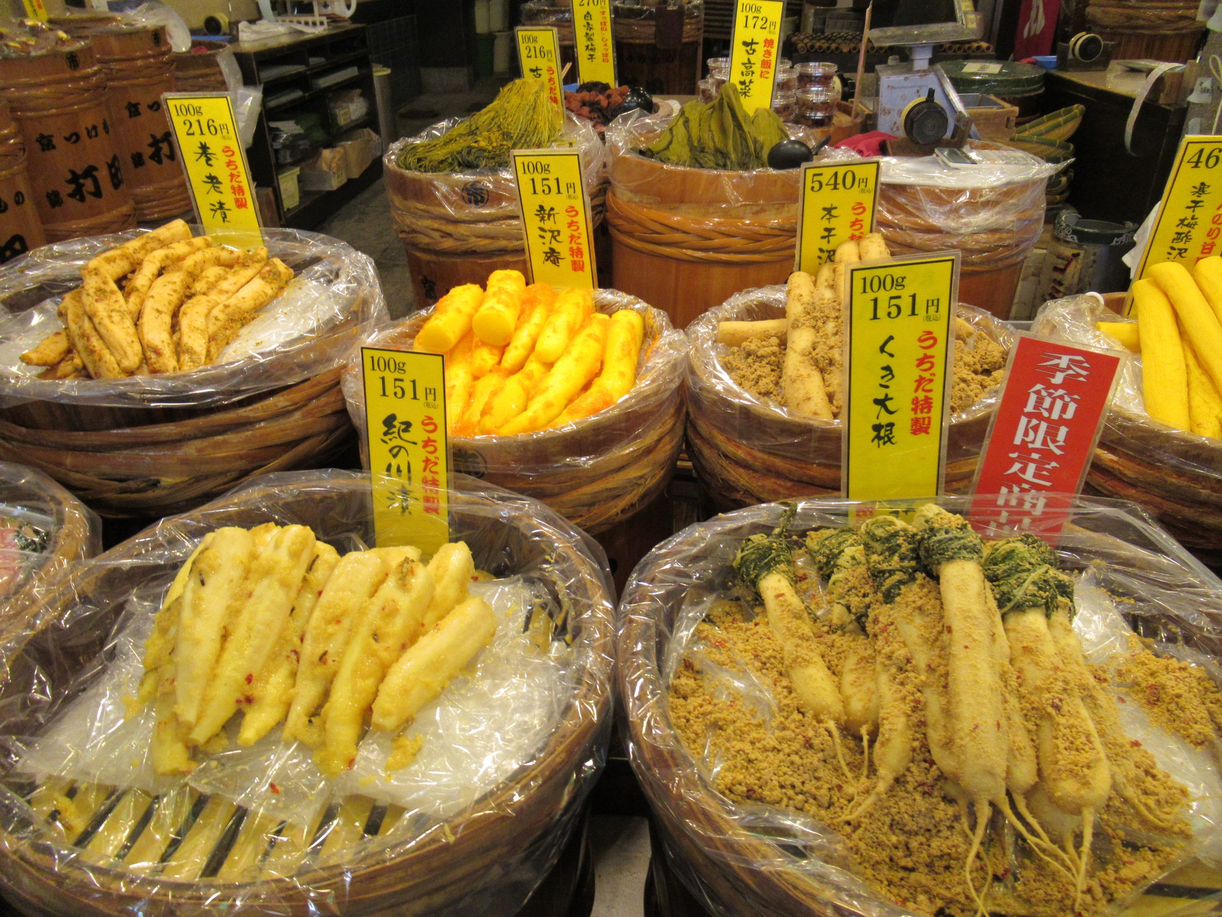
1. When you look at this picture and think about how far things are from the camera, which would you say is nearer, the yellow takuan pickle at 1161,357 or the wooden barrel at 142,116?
the yellow takuan pickle
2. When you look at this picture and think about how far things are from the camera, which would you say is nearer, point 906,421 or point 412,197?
point 906,421
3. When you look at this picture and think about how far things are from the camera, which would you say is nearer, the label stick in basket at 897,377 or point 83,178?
the label stick in basket at 897,377
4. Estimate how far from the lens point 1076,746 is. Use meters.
roughly 0.77 meters
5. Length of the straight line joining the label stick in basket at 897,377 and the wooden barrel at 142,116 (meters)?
roughly 2.12 meters
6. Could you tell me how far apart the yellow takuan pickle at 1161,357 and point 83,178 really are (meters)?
roughly 2.05 meters
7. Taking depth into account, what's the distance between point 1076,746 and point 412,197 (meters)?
roughly 1.52 meters
